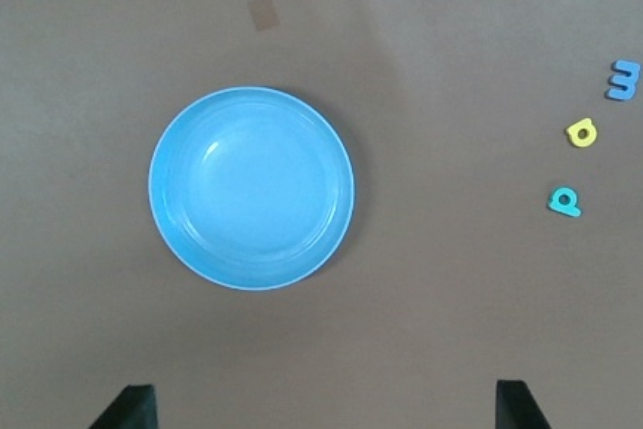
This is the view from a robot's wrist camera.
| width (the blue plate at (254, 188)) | 0.20 meters |
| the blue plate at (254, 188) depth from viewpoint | 0.57 meters |
